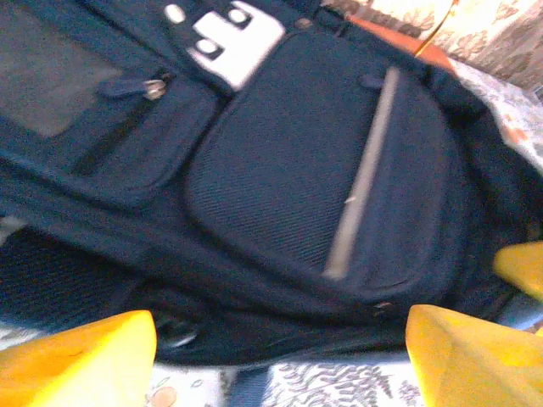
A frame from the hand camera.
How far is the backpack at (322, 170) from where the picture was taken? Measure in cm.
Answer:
The backpack at (322, 170) has a depth from the camera of 22.4 centimeters.
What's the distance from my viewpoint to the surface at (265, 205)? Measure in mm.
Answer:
The surface at (265, 205) sits 192 millimeters from the camera.
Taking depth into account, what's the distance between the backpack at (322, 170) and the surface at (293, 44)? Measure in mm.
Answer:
The distance from the backpack at (322, 170) to the surface at (293, 44) is 133 millimeters.
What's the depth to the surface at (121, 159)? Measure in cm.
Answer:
The estimated depth of the surface at (121, 159) from the camera is 17.8 centimeters.
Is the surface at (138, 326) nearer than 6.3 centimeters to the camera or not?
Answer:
No
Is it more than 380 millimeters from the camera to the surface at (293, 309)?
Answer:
No
